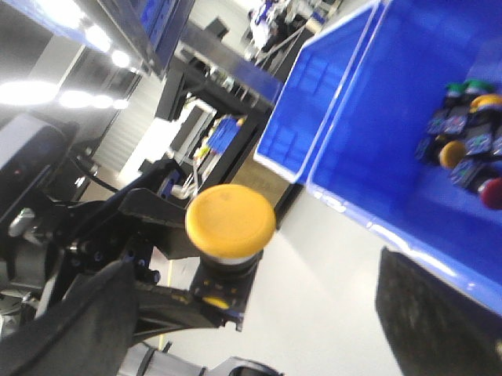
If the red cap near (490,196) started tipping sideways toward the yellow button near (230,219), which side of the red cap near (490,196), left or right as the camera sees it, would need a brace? left
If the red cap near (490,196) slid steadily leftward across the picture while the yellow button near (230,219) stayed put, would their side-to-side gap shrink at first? yes
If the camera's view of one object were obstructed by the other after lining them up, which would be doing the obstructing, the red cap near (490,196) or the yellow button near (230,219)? the yellow button
